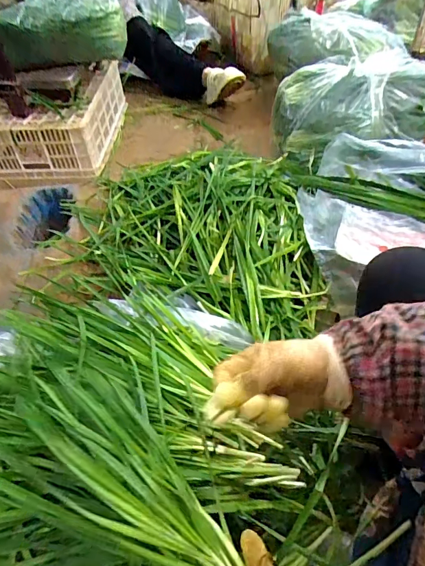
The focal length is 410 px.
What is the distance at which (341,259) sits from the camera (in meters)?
0.678

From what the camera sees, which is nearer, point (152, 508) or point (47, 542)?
point (152, 508)

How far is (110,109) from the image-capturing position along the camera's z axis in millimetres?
1536

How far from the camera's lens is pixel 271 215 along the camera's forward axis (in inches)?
32.89

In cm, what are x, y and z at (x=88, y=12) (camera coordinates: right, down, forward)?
(-38.2, -83.9, 126.7)

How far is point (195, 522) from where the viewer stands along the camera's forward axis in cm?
35.7

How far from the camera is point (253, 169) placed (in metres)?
0.915

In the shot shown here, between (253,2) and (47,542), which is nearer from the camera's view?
(47,542)

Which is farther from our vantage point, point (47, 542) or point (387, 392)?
point (47, 542)

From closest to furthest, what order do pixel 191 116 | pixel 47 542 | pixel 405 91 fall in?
pixel 47 542 → pixel 405 91 → pixel 191 116

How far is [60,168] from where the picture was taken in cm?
135.4

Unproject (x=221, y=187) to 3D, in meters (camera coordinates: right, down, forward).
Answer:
(0.019, -0.200, 0.851)

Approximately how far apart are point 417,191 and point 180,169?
1.717 ft

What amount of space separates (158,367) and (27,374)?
0.573 feet

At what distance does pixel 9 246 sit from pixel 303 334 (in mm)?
682

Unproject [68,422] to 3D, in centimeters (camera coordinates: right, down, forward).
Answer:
(-16.2, 15.7, 45.8)

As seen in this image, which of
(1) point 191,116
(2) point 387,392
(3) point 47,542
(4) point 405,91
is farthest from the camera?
(1) point 191,116

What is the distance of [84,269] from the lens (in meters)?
0.865

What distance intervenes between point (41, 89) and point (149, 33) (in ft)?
2.111

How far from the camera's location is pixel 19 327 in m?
0.624

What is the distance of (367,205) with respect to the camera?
2.510 ft

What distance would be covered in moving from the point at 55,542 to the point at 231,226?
53.2 centimetres

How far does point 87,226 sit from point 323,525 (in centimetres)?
75.8
